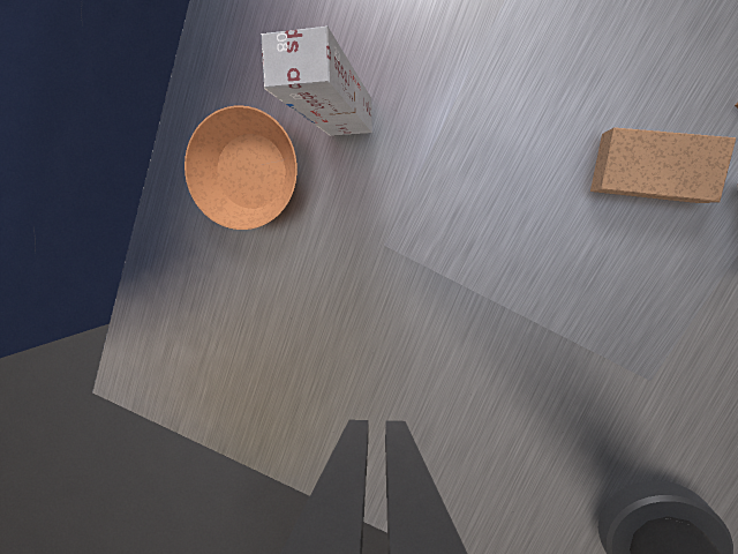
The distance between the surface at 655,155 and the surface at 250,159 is 30.7 cm.
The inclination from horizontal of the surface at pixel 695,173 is 0°.
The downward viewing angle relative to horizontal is 77°.
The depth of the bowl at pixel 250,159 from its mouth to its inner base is 2.0 cm.
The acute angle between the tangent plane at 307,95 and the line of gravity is 0°.
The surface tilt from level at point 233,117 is 53°.
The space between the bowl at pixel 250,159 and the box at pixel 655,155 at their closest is 22.5 cm.
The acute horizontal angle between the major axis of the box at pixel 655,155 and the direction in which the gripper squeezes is 6°.
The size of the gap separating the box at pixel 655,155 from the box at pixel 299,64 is 17.3 cm.
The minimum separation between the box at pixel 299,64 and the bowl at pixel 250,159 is 2.6 cm.
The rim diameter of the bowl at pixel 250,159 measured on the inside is 9.6 cm.
